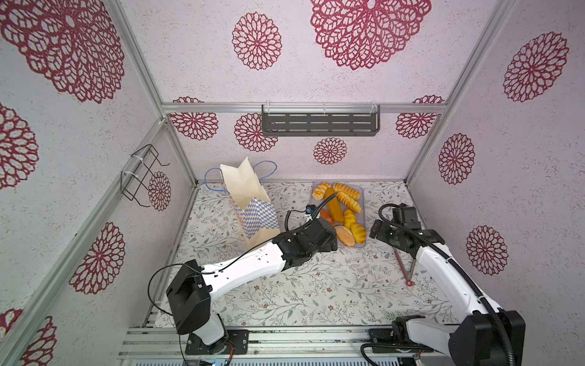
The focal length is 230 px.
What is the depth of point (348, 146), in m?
1.130
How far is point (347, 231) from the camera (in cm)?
97.9
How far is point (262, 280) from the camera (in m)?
0.892
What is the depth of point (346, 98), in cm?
93.6
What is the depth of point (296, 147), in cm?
113.0
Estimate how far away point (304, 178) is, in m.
1.277
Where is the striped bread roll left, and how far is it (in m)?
(318, 193), 1.128 m
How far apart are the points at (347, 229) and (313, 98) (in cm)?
56.8
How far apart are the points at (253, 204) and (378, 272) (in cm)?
56.9
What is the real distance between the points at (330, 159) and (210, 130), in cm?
60.7
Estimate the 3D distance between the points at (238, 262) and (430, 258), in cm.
44.0
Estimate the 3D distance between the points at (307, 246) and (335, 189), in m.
0.636
